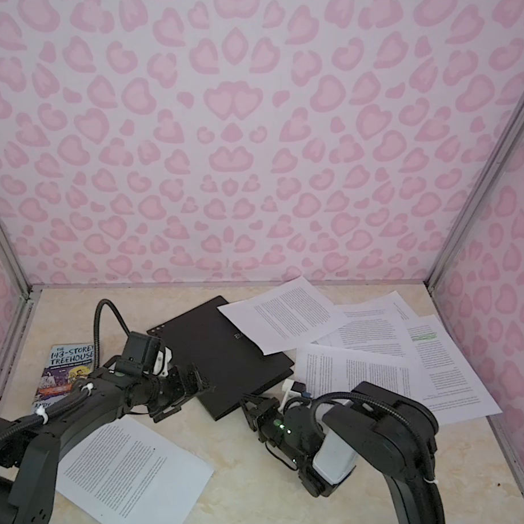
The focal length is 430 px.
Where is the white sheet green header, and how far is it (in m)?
(450, 378), 1.030 m
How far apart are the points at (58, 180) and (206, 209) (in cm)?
36.2
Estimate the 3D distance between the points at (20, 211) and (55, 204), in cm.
9.6
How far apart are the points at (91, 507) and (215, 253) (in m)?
0.70
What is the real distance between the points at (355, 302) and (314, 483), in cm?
58.5
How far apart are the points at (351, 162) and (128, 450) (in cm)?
82.2
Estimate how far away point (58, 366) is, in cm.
103.7
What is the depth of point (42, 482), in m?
0.46
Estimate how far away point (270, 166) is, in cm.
99.9
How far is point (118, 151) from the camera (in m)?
0.97
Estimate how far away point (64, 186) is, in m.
1.03
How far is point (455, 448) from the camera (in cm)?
92.2
